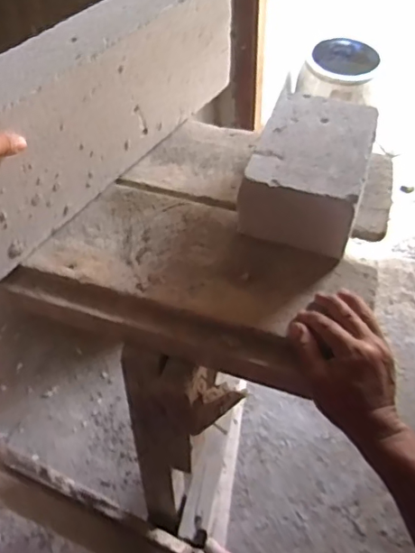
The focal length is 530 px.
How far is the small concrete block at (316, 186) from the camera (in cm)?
68.2
